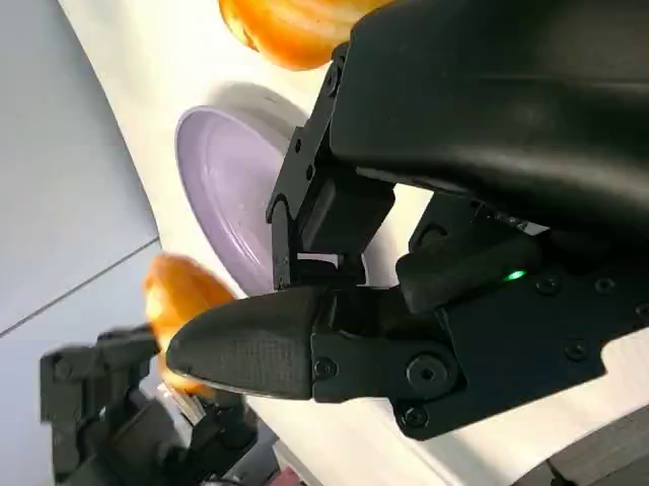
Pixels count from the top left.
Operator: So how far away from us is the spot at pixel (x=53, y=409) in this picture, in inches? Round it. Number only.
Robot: 8
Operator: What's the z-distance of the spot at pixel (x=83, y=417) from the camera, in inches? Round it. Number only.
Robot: 8
